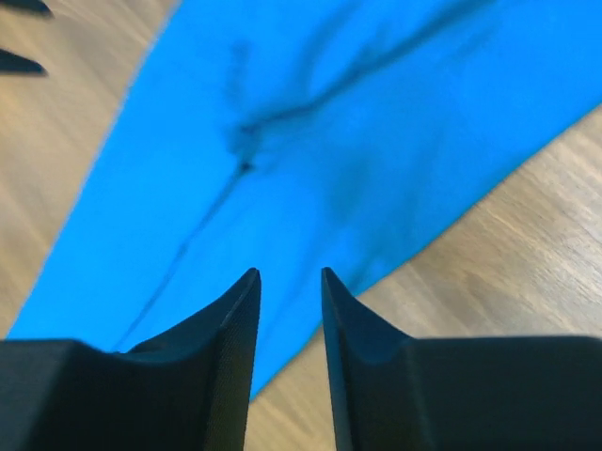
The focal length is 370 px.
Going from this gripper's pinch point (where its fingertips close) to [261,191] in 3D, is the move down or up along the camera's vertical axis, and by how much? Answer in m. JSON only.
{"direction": "up", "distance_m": 0.042}

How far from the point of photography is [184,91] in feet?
0.791

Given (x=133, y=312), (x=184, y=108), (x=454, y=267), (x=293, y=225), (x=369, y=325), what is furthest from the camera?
(x=133, y=312)

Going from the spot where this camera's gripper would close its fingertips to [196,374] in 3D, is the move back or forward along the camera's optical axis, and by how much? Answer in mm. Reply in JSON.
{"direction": "back", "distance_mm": 88}

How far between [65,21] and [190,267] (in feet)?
0.725

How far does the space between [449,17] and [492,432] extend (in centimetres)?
18.2

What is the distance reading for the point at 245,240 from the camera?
0.782 feet

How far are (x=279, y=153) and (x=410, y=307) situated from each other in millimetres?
113

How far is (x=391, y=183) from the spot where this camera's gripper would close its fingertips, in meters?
0.079

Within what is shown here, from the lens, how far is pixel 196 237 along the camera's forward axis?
0.257 meters

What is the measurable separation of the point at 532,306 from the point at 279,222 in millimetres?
139

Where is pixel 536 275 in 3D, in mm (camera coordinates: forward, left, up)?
(170, -108, -22)

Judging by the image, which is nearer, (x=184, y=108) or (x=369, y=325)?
(x=369, y=325)

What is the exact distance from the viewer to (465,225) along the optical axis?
0.181 metres

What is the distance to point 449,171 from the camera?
178mm

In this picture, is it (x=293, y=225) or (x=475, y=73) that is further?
(x=293, y=225)

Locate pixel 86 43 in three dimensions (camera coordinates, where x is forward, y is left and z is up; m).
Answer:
(0.283, 0.167, 0.142)

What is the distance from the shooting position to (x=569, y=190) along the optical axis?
0.524 feet

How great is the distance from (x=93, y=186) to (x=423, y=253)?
0.818 feet

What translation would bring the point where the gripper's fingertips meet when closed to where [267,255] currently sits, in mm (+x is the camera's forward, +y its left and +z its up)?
(83, 17, 2)

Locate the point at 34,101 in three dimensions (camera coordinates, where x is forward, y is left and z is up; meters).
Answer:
(0.325, 0.238, 0.113)

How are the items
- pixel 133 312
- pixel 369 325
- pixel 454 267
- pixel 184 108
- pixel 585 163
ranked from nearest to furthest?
pixel 369 325 → pixel 585 163 → pixel 454 267 → pixel 184 108 → pixel 133 312

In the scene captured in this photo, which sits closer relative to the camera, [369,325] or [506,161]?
[369,325]

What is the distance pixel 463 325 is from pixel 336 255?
0.075 meters

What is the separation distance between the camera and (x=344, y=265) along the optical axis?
0.689 feet

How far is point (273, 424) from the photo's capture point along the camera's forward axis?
25.6cm

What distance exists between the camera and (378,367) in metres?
0.043
